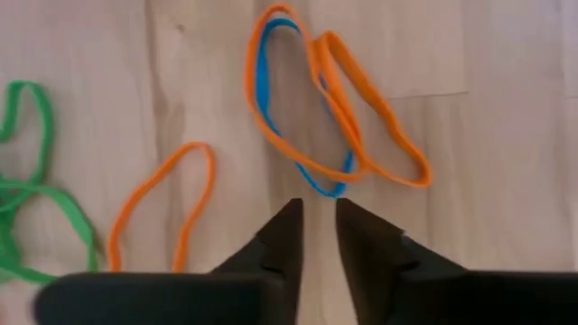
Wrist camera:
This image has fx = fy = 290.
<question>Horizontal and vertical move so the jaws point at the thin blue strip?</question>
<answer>Left 1.5 centimetres / up 7.1 centimetres</answer>
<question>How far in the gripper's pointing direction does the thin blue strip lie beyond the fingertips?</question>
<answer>Roughly 4.4 centimetres</answer>
